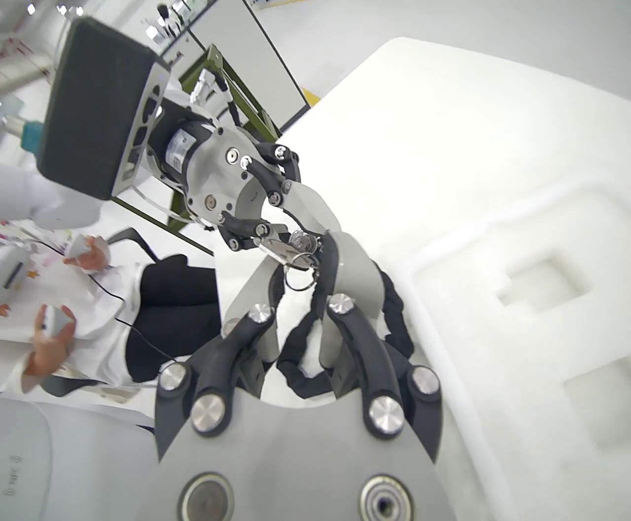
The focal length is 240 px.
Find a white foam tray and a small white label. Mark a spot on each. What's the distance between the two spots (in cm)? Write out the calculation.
White foam tray: at (520, 303), depth ≈ 18.0 cm
Small white label: at (180, 143), depth ≈ 18.6 cm
Difference across the image ≈ 30.2 cm
Depth difference = 18.6 - 18.0 = 0.6 cm
Total distance = √(difference across the image² + depth difference²) = √(30.2² + 0.6²) = 30.2 cm
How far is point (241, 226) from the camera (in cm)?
17.6
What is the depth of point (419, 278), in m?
0.23
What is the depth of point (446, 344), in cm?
19.4
